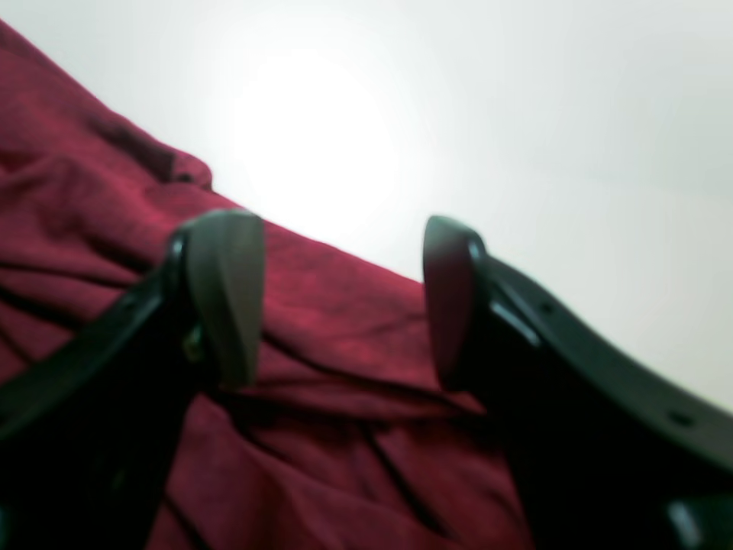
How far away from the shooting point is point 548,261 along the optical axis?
0.207 metres

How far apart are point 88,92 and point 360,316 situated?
18.0 centimetres

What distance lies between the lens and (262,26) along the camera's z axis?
236 millimetres

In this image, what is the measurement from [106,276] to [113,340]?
0.125 meters

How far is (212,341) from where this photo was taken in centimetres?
8.4

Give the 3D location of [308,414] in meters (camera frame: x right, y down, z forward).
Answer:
(-0.023, 0.055, 0.163)

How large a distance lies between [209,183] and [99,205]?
0.047 meters

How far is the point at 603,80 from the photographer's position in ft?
0.815

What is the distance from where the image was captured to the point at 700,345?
0.201 metres

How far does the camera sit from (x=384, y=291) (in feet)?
0.551

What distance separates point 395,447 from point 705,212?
20.1 cm

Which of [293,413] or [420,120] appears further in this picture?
[420,120]

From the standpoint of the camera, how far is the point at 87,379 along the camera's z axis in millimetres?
58

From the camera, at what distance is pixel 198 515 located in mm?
149

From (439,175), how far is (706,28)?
0.211m

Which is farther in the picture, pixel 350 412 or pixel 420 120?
pixel 420 120

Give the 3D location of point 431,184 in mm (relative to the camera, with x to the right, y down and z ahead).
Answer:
(32, -46, 214)

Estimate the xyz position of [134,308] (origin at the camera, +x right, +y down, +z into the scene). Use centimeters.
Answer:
(-4.2, 0.6, 7.3)

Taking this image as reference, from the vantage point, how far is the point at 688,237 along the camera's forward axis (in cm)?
22.0

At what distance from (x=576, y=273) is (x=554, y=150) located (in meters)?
0.069
